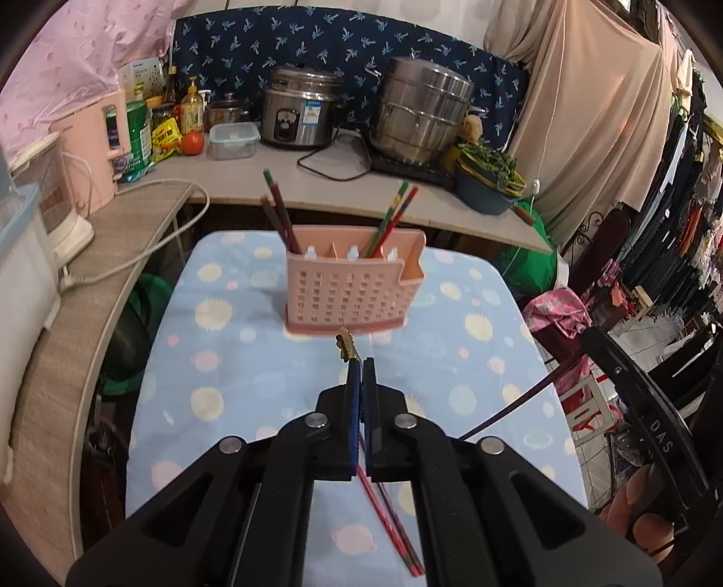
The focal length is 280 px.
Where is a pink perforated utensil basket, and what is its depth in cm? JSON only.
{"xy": [332, 290], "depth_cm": 33.7}
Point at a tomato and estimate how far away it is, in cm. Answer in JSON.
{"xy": [192, 143], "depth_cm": 59.9}
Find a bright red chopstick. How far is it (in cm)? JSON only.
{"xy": [390, 530], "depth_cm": 22.8}
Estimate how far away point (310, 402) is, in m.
0.33
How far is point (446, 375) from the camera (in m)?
0.39
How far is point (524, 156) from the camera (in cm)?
91.6
